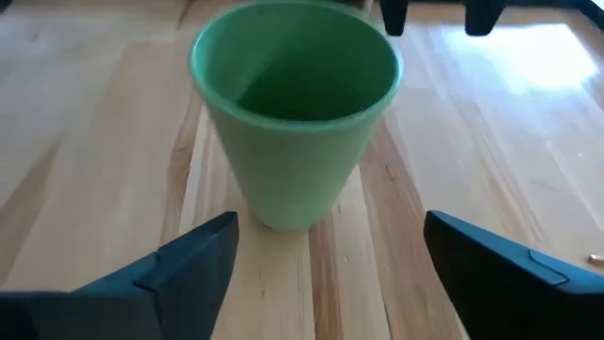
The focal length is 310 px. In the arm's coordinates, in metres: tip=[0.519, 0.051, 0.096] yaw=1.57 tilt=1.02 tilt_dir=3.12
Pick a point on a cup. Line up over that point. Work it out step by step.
Cup: at (294, 132)
Spot straight below the gripper: (320, 300)
Gap right in the image ≈ -0.016 m
Gap up in the image ≈ 0.023 m
Image right, in the arm's axes = (cos(yaw), sin(yaw)) = (cos(1.57), sin(1.57)) = (0.001, 1.000)
Image up, in the arm's axes = (-sin(yaw), cos(yaw)) = (-1.000, 0.001)
Move = gap right · image right + gap up · image up = -0.016 · (0.001, 1.000) + 0.023 · (-1.000, 0.001) = (-0.023, -0.016) m
New position = tip + move = (0.519, 0.051) + (-0.023, -0.016) = (0.496, 0.035) m
Length of the move = √((-0.023)² + (-0.016)²) = 0.028 m
Lined up before the move (within 0.02 m)? 0.028 ≥ 0.02, so no
